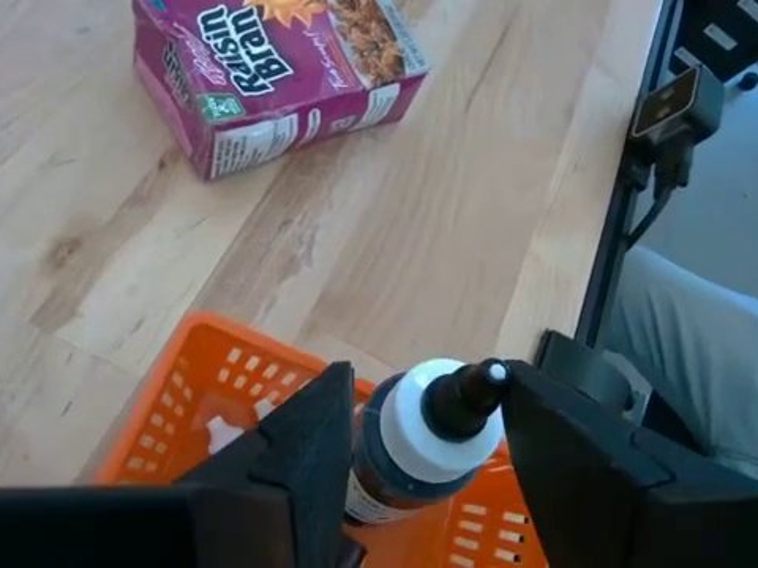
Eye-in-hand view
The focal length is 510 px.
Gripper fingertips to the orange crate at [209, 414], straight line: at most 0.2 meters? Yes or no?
Yes.
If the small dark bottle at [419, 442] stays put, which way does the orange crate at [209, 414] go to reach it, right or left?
Right.
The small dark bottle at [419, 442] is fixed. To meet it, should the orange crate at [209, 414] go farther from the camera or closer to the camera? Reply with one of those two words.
Closer.
